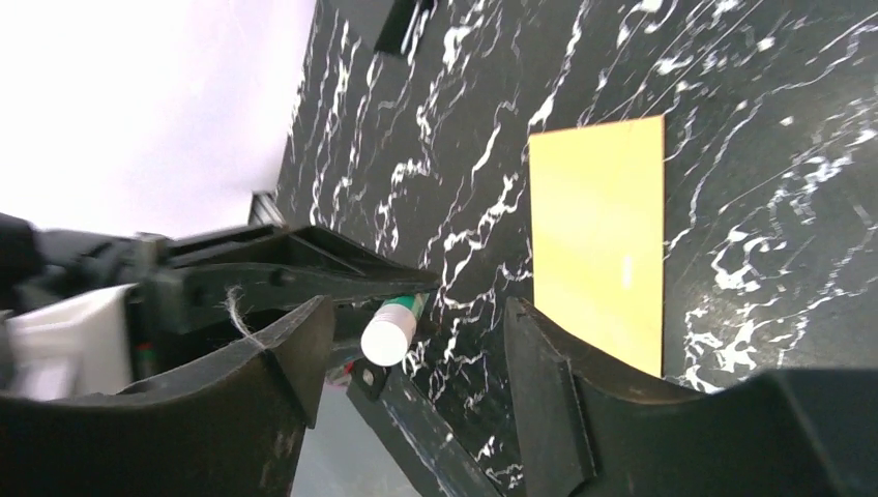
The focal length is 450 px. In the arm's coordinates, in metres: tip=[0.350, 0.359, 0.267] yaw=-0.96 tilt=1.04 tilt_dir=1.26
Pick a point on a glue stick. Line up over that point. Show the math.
Glue stick: pixel (385, 342)
Going straight down, the gripper lands at: (669, 248)
Gap right in the picture ≈ -0.041 m
Gap up in the picture ≈ -0.025 m
Picture right, in the arm's axes = (cos(yaw), sin(yaw)) = (cos(-0.96), sin(-0.96)) = (0.574, -0.819)
Picture up, in the arm's axes = (-sin(yaw), cos(yaw)) = (0.819, 0.574)
Move = gap right · picture right + gap up · picture up = -0.041 · (0.574, -0.819) + (-0.025) · (0.819, 0.574) = (-0.044, 0.019) m
New position = tip + move = (0.350, 0.359) + (-0.044, 0.019) = (0.306, 0.378) m
Distance to move = √((-0.044)² + 0.019²) = 0.048 m
Already lined up (within 0.02 m)? 0.048 ≥ 0.02, so no
